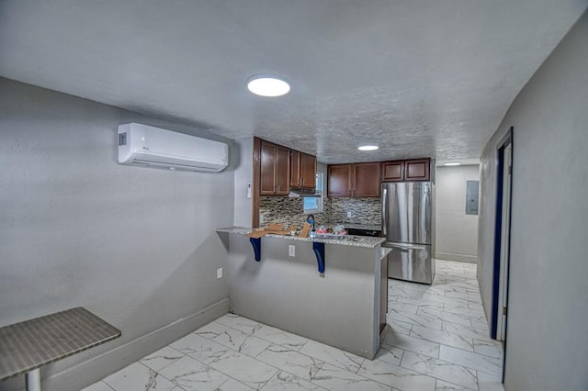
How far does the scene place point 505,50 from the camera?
4.22 ft

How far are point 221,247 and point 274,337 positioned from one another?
119cm

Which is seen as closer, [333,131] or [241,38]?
[241,38]

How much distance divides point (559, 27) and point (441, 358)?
8.61ft

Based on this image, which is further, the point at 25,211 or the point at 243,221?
the point at 243,221

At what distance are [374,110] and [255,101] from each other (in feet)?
3.14

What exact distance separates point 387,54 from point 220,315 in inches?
127

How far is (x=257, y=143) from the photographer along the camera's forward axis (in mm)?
3332

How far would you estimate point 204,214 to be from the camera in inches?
121

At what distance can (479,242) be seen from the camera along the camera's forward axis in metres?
4.46

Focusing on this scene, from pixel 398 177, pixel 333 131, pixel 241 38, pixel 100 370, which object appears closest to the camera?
pixel 241 38

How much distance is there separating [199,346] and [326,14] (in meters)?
2.92

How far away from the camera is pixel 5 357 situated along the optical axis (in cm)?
133

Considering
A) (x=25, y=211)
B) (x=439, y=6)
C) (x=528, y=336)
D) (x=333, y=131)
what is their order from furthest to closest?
(x=333, y=131) → (x=25, y=211) → (x=528, y=336) → (x=439, y=6)

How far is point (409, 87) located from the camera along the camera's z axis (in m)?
1.74

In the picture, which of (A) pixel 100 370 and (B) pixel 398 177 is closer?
(A) pixel 100 370

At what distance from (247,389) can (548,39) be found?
2.78 m

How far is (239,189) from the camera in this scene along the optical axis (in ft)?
11.1

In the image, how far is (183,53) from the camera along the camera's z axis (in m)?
1.37

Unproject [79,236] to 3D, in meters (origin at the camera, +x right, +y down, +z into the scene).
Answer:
(-1.64, 0.31, 2.06)

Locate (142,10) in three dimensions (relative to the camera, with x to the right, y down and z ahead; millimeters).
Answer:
(-585, -716, 1046)

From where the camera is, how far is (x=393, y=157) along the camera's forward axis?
4.64 meters

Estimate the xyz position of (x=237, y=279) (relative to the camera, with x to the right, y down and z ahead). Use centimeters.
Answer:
(-70, 104, 335)
